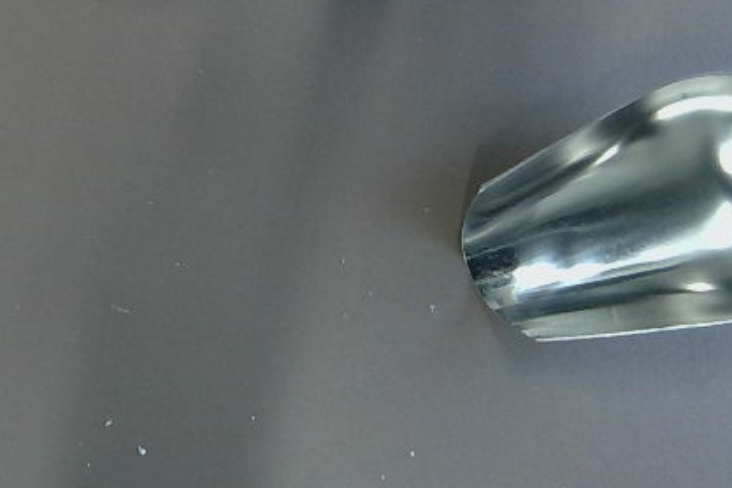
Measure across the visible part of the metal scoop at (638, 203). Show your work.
True span ~ 9.2 cm
Edge pixels: (628, 106), (651, 328)
Span in pixels = sqrt((651 - 628)**2 + (328 - 106)**2) = 223 px
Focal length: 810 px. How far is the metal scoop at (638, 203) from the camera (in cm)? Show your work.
Depth = focal length * true span / span in pixels = 810 * 9.2 / 223 = 33.4 cm
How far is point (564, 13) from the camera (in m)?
0.375
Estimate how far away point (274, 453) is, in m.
0.359
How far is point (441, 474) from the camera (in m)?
0.353
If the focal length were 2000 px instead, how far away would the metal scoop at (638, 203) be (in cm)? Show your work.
Depth = focal length * true span / span in pixels = 2000 * 9.2 / 223 = 82.5 cm
